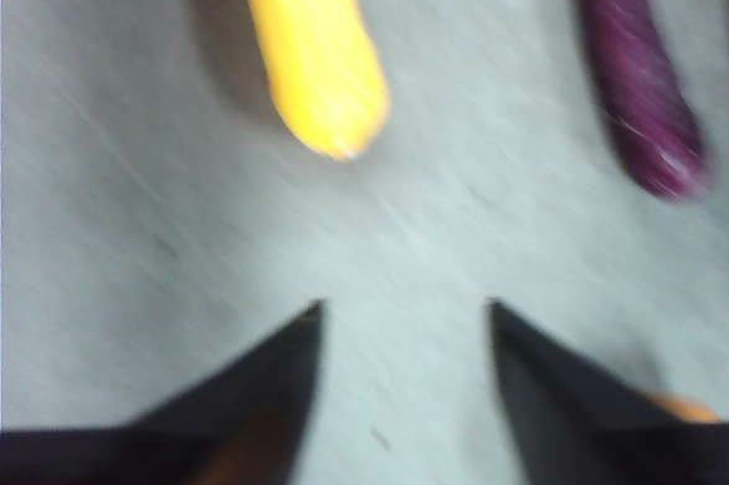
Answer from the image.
The camera sees the eggplant at <655, 132> at a depth of 0.289 m.
In this image, the eggplant at <655, 132> sits on the gripper's right.
